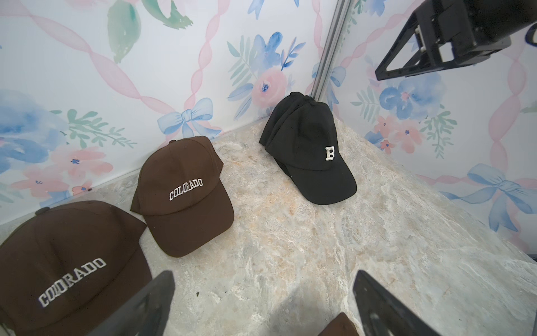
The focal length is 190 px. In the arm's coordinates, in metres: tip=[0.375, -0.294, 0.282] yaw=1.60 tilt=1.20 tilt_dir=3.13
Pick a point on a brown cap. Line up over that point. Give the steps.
Brown cap: pixel (181, 201)
Where the gripper would land: (248, 326)
Error right in the image ≈ -0.141 m
Error up in the image ≈ 0.175 m
Image right, in the arm's axes = (cos(yaw), sin(yaw)) = (cos(1.60), sin(1.60)) = (-0.029, 1.000)
Image up, in the arm's axes = (-sin(yaw), cos(yaw)) = (-1.000, -0.029)
Move = error right × image right + error up × image up = -0.141 × (-0.029, 1.000) + 0.175 × (-1.000, -0.029) = (-0.171, -0.146) m
Goal = tip + move = (0.375, -0.294) + (-0.171, -0.146) = (0.204, -0.440) m
Length of the move = √((-0.171)² + (-0.146)²) = 0.225 m
Lined up to begin with (within 0.02 m)? 0.225 ≥ 0.02, so no
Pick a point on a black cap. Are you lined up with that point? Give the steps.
Black cap: pixel (303, 147)
Where the gripper would land: (248, 326)
Error right in the image ≈ 0.116 m
Error up in the image ≈ 0.329 m
Image right, in the arm's axes = (cos(yaw), sin(yaw)) = (cos(1.60), sin(1.60)) = (-0.029, 1.000)
Image up, in the arm's axes = (-sin(yaw), cos(yaw)) = (-1.000, -0.029)
Move = error right × image right + error up × image up = 0.116 × (-0.029, 1.000) + 0.329 × (-1.000, -0.029) = (-0.332, 0.106) m
Goal = tip + move = (0.375, -0.294) + (-0.332, 0.106) = (0.043, -0.188) m
Length of the move = √((-0.332)² + 0.106²) = 0.349 m
Lined up (within 0.02 m)? 0.349 ≥ 0.02, so no
